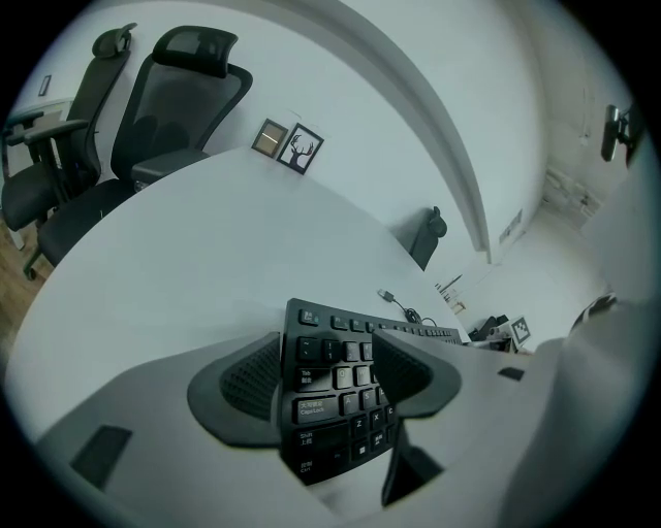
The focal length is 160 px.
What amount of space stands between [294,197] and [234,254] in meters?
0.287

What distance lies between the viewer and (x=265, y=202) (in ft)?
0.891

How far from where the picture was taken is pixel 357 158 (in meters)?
0.717

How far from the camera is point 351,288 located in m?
0.238

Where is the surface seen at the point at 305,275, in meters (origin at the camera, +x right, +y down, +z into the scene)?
(-0.030, 0.017, 0.194)

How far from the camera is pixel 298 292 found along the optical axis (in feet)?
0.553

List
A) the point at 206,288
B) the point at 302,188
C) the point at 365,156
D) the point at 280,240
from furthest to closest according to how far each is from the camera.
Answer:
the point at 365,156, the point at 302,188, the point at 280,240, the point at 206,288

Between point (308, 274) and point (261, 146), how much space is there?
0.700 m

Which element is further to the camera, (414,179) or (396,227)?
(396,227)

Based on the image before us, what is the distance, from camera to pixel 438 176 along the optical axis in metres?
0.866

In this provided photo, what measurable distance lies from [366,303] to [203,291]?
0.206m

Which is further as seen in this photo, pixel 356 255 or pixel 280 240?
pixel 356 255

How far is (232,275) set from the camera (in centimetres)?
13.0

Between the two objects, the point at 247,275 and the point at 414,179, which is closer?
the point at 247,275

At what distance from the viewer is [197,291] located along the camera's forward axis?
0.100 m

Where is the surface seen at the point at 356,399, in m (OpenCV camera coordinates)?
(0.020, 0.099, 0.089)

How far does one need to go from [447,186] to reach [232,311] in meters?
1.400

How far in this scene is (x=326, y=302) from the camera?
7.22 inches

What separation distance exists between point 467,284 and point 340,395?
323.9cm

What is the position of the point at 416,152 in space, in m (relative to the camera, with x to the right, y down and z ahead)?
(0.514, -0.647, 0.730)

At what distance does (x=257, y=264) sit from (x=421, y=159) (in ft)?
3.565

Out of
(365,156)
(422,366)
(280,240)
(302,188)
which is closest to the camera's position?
(422,366)

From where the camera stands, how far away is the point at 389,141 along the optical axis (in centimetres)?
67.6
